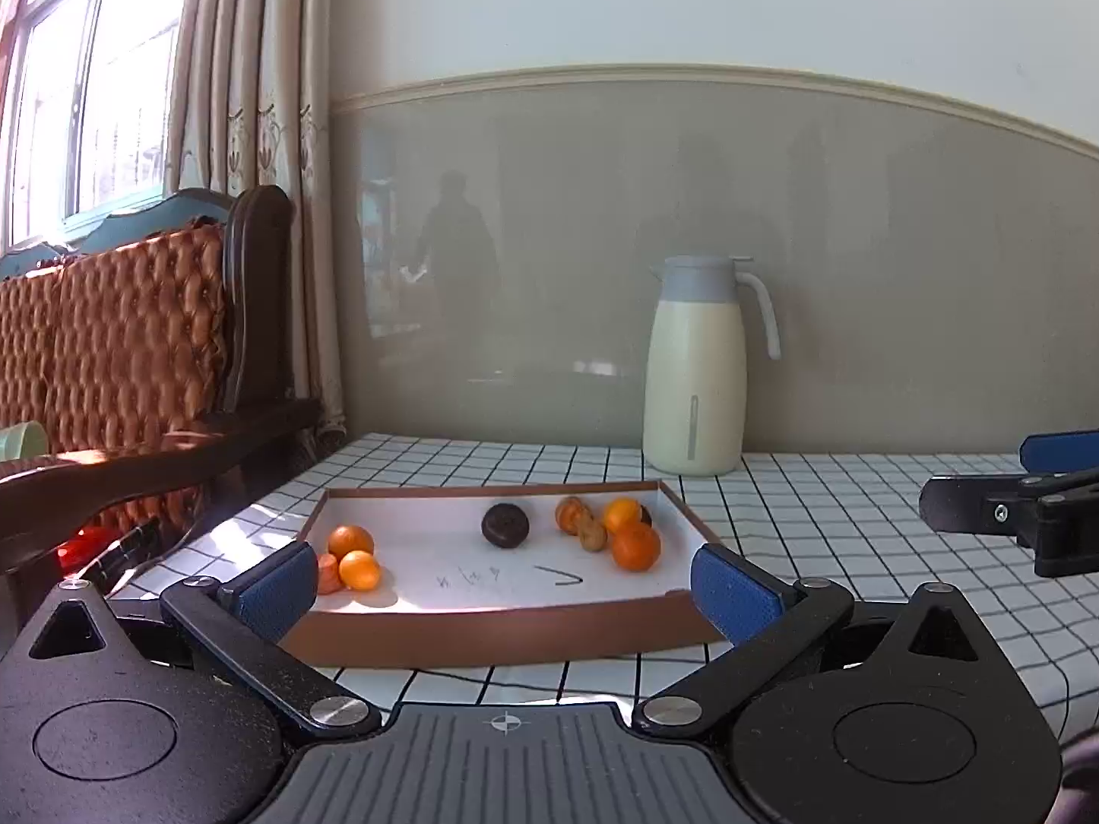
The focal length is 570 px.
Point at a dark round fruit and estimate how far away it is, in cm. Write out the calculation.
Position in the image: (505, 524)
Edges: (489, 509), (522, 542)
Span in the image = √((522 - 489)² + (542 - 509)²) = 47 px
Actual span ≈ 4.2 cm
Distance = focal length · actual span / span in the image = 570 · 4.2 / 47 = 50.9 cm
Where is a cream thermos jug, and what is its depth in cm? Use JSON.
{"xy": [698, 360], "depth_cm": 65.1}
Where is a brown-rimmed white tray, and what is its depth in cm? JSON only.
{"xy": [470, 614], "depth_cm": 33.2}
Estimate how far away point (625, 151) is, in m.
0.745
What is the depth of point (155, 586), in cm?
40.8
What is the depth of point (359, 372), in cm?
91.3
